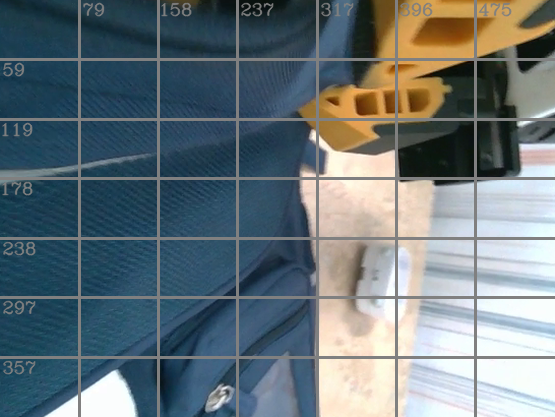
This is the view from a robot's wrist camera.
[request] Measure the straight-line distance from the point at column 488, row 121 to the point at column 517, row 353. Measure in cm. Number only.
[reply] 58.6
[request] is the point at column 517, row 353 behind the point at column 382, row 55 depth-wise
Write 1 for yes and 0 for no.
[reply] 1
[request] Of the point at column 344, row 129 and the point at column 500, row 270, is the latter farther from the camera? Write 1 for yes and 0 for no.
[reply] 1
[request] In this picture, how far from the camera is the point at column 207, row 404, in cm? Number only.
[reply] 18.3
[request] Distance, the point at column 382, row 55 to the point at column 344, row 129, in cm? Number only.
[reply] 10.8
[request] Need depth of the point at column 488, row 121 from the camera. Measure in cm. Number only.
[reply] 19.1
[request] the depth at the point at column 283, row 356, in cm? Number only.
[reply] 24.1
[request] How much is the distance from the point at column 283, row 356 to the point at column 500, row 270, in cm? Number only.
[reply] 57.9
